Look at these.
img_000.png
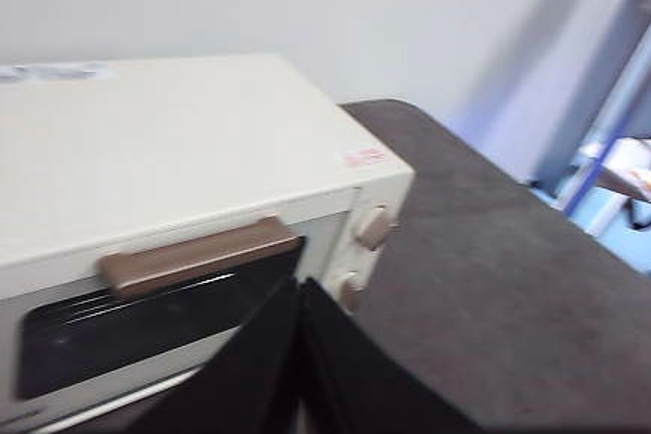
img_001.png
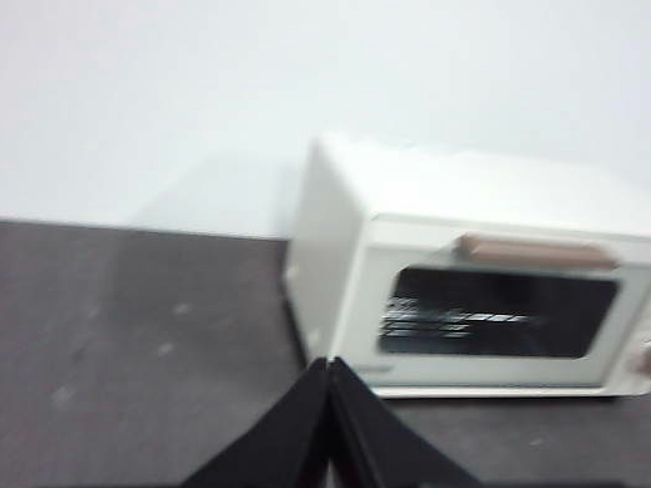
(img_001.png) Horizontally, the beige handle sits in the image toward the right.
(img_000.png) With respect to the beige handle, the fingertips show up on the right side of the frame.
